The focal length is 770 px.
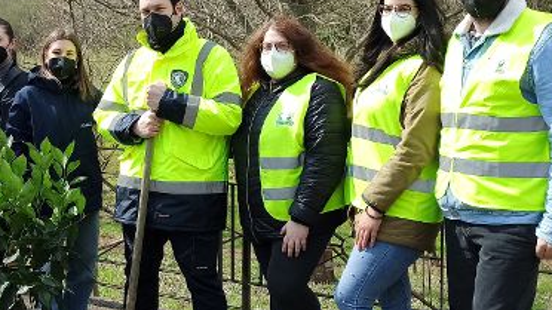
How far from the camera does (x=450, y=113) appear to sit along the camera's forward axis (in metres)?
2.82

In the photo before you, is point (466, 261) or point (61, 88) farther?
point (61, 88)

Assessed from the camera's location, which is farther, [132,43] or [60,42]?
[132,43]

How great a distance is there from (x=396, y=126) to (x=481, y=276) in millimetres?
651

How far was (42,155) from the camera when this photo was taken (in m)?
3.25

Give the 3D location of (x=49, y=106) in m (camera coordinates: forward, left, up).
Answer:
(3.67, 1.10, 0.24)

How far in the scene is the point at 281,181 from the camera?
330 centimetres

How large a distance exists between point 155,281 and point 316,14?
10.7 ft

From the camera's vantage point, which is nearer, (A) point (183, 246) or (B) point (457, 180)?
(B) point (457, 180)

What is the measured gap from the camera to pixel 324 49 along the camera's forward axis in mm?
3426

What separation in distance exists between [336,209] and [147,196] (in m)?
0.82

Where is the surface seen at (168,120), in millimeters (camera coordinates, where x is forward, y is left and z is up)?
(3398, 477, 151)

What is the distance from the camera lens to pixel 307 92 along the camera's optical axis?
3277 mm

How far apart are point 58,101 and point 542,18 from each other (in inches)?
87.3

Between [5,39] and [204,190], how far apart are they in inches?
57.8

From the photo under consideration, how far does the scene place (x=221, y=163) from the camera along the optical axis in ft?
11.5

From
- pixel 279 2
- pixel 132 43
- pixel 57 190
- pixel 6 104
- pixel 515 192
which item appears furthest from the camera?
pixel 132 43

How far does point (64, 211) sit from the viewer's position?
11.0 ft

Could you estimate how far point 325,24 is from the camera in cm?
644

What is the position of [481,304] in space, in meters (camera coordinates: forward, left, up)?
(2.70, -0.68, -0.50)

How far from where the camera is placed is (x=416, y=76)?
9.91 ft

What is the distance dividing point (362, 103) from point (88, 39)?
5.53 meters

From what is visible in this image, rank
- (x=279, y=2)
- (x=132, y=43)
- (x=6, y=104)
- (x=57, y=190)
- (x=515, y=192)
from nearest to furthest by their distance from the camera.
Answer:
(x=515, y=192)
(x=57, y=190)
(x=6, y=104)
(x=279, y=2)
(x=132, y=43)
